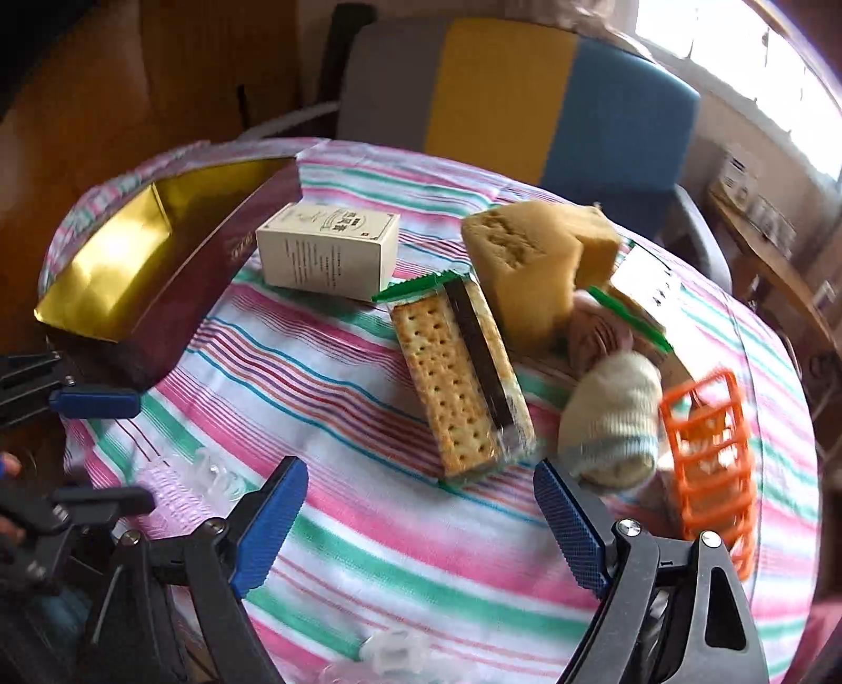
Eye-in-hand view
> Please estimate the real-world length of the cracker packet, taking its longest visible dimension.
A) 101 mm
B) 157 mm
A) 101 mm
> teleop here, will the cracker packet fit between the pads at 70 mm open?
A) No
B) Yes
B) Yes
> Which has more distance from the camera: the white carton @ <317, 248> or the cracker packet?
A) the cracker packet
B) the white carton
B) the white carton
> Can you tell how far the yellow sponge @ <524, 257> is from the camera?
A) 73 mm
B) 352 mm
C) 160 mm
C) 160 mm
